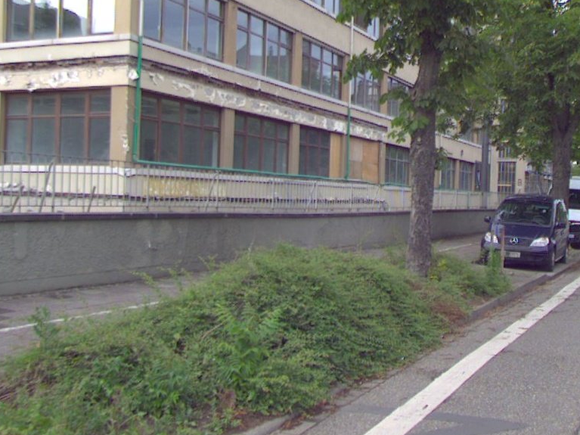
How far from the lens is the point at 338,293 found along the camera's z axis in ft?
22.1

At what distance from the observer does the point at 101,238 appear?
10.7m

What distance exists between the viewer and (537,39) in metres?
19.0

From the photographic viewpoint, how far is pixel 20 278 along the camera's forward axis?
9.47 metres

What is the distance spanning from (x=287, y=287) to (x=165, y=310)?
1.06 m

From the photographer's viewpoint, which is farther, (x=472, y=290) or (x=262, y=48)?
(x=262, y=48)

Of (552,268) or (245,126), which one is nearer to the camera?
(552,268)

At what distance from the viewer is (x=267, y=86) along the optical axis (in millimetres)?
32633

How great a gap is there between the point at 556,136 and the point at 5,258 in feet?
59.1

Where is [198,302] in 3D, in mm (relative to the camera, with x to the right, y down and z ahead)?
(-738, 667, 6215)

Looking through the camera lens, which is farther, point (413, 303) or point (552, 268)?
point (552, 268)

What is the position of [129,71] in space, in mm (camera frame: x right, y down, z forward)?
(-5196, -4597, 24794)

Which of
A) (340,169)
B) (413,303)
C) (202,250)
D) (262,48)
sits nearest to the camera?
(413,303)

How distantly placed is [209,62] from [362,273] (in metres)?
21.9

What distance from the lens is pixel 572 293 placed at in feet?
41.1

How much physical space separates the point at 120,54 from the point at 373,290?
62.5 ft

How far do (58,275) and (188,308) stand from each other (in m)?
4.36

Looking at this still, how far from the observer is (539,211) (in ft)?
65.1

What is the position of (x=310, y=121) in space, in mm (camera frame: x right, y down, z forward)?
(1048, -4525, 36542)

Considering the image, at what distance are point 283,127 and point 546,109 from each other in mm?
14893

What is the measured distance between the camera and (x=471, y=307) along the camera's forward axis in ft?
33.2

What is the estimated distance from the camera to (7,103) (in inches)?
1100

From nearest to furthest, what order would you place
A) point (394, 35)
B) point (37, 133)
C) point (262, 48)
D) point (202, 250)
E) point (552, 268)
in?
point (394, 35), point (202, 250), point (552, 268), point (37, 133), point (262, 48)
